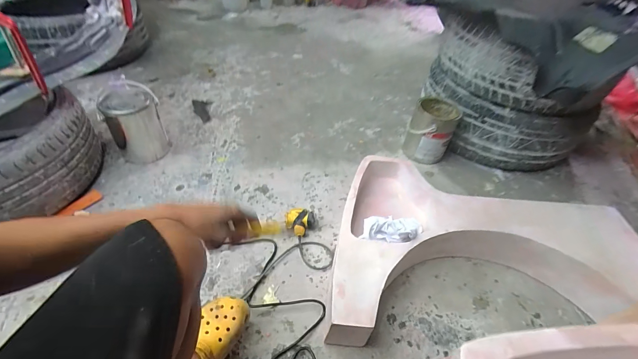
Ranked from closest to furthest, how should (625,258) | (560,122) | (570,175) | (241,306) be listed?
(241,306)
(625,258)
(560,122)
(570,175)

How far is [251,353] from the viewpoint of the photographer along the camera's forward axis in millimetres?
703

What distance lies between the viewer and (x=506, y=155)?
1.165 meters

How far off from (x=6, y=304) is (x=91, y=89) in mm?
930

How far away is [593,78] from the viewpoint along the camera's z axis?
798 millimetres

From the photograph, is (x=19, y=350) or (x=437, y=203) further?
(x=437, y=203)

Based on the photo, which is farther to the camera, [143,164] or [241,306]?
[143,164]

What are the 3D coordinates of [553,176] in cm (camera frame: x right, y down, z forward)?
(93.5, -1.1, 124.1)

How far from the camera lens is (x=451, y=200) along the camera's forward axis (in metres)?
0.880

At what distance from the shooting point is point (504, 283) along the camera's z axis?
87.3 centimetres

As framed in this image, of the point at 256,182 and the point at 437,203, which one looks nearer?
the point at 437,203

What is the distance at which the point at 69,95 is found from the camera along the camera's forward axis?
97.2cm

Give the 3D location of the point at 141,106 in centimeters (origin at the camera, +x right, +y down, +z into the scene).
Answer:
(-56.5, -23.1, 98.7)

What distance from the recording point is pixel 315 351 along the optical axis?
718mm

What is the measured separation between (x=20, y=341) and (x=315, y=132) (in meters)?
1.122

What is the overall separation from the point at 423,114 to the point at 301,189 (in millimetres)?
524

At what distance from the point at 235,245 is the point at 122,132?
1.765 feet

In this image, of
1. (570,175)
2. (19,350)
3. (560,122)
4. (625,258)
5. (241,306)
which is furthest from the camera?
(570,175)

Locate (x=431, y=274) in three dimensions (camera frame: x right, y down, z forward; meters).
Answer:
(0.323, 0.273, 0.891)

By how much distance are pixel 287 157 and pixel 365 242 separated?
0.546 m

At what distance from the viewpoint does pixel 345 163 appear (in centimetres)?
119.6

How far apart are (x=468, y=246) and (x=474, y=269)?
7.4cm

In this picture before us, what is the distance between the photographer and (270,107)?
139.9 centimetres
